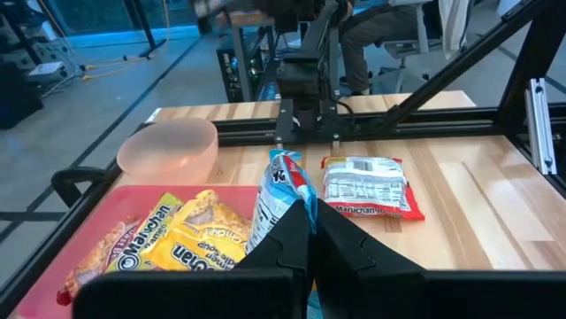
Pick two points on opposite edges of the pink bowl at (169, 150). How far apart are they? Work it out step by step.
Actual span ≈ 16.9 cm
Opposite edges: (118, 151), (217, 151)
Apparent span = 217 - 118 = 99 px
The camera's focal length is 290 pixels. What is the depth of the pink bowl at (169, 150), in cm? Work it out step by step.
Distance = focal length * actual span / apparent span = 290 * 16.9 / 99 = 49.5 cm
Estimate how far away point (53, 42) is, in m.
3.894
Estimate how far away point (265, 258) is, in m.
0.063
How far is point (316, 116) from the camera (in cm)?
53.8
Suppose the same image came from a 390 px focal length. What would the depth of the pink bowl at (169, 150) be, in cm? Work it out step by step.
Distance = focal length * actual span / apparent span = 390 * 16.9 / 99 = 66.6 cm
